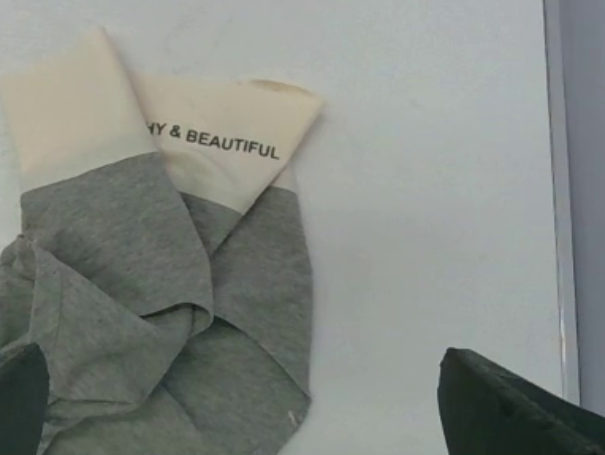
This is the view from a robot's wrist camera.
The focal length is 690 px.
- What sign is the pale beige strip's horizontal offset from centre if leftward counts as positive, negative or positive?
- positive
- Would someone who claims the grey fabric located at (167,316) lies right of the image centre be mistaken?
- yes
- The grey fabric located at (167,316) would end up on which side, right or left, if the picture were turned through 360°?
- left
